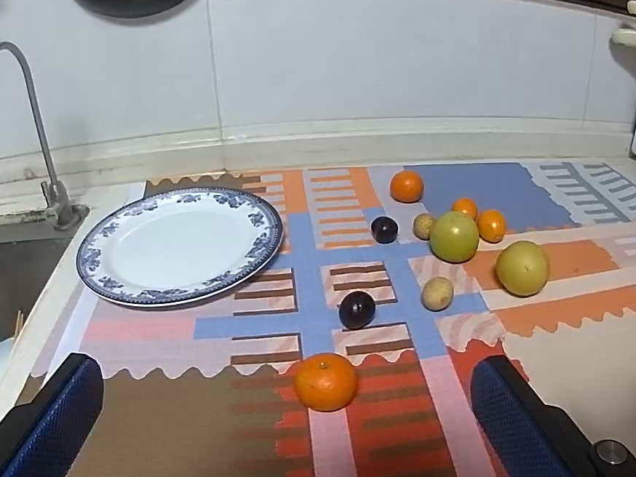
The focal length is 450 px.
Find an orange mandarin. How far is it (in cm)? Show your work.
Position in the image: (326, 380)
Edges: (293, 388), (358, 377)
Apparent size = sqrt((358 - 293)**2 + (388 - 377)**2) = 66 px
Actual size ~ 4.3 cm
Depth = focal length * actual size / apparent size = 450 * 4.3 / 66 = 29.3 cm
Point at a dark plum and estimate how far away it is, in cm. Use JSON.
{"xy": [356, 309], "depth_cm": 34.1}
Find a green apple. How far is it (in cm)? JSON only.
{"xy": [453, 236], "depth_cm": 39.9}
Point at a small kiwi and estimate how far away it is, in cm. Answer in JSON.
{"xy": [436, 292], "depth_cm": 35.2}
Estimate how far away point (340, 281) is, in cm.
40.3
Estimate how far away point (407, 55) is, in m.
0.560
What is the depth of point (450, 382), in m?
0.294
